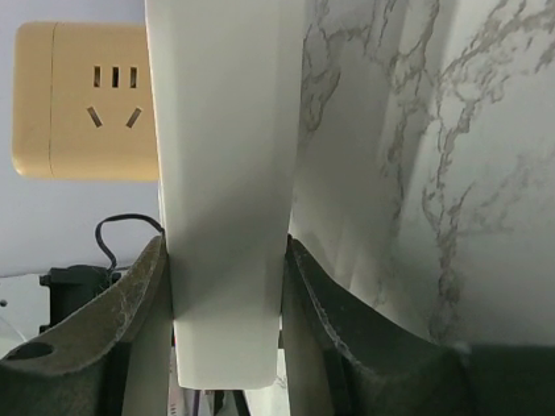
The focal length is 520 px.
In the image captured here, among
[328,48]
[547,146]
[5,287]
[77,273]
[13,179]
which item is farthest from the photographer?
[13,179]

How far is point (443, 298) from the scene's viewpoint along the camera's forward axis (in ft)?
0.358

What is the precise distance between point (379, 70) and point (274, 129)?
0.032m

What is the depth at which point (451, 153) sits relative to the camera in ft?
0.326

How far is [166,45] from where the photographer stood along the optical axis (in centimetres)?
9.5

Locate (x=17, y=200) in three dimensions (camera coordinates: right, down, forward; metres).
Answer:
(-0.377, -0.010, 0.720)

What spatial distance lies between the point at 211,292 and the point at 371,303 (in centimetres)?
4.3

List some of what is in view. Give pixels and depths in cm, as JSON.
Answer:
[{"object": "white socket", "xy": [220, 123], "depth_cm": 10.5}]

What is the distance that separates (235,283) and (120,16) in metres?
0.560

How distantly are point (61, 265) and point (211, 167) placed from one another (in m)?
0.792

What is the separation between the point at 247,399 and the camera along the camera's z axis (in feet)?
1.124

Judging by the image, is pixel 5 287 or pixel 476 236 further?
pixel 5 287

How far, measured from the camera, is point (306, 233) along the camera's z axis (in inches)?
7.37

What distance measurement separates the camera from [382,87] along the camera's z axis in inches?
4.73

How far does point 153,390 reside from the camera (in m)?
0.103

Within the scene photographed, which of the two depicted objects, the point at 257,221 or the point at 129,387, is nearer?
the point at 129,387

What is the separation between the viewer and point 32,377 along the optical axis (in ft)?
0.143

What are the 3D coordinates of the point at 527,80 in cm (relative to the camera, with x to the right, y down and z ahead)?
(3.8, -1.9, 7.9)
